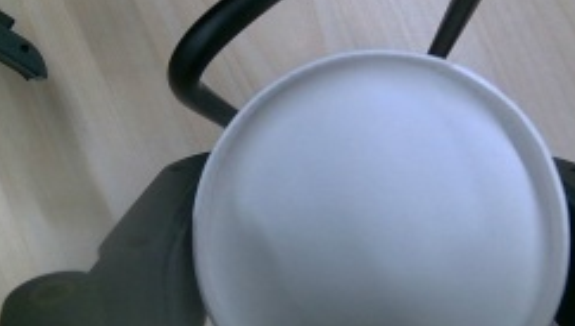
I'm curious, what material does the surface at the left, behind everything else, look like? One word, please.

Wood

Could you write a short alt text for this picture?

A round, pale, smooth-topped object sits among dark parts above a light wood-look surface.

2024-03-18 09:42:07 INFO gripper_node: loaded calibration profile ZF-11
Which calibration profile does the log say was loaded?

The log says calibration profile ZF-11 was loaded.

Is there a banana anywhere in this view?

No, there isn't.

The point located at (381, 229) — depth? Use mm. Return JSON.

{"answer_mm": 77}

